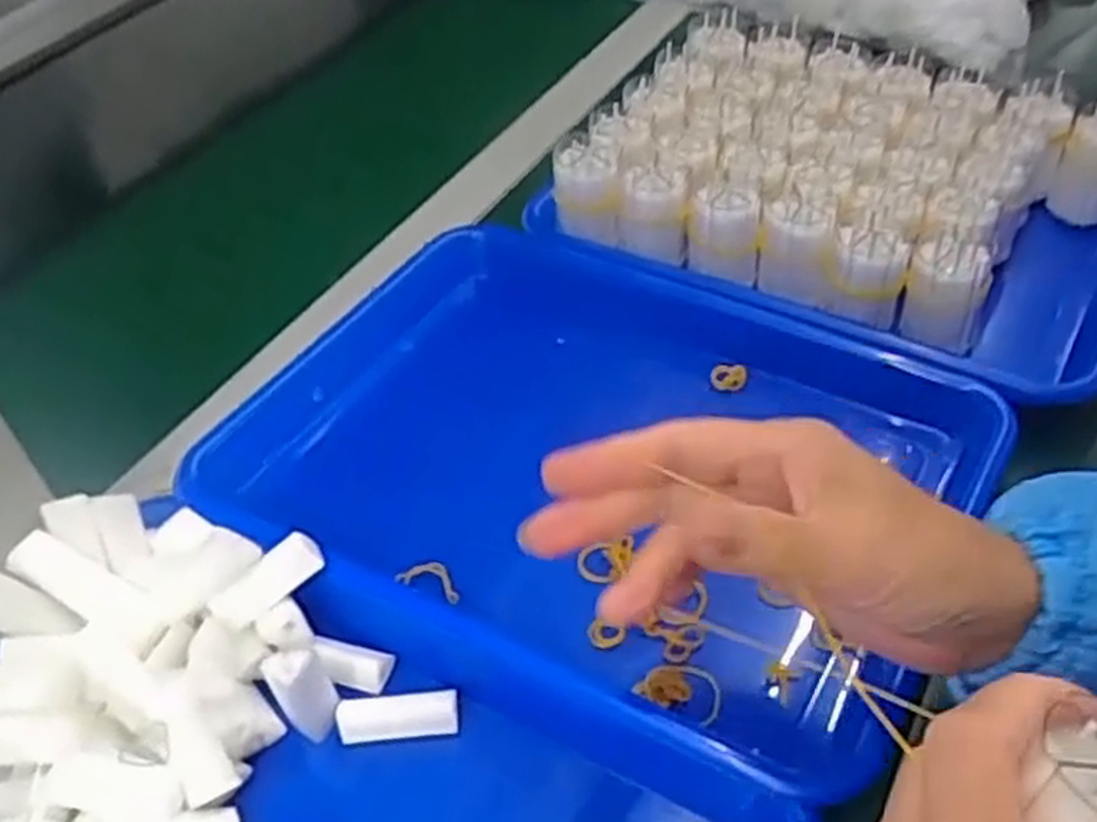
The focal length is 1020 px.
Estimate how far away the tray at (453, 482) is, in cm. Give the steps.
Edges: (194, 444), (879, 776)
Physical span: about 38.2 cm
Span in the image = sqrt((879 - 194)^2 + (776 - 444)^2) = 761 px
Distance from the camera = focal length * physical span / span in the image = 1020 * 38.2 / 761 = 51.2 cm
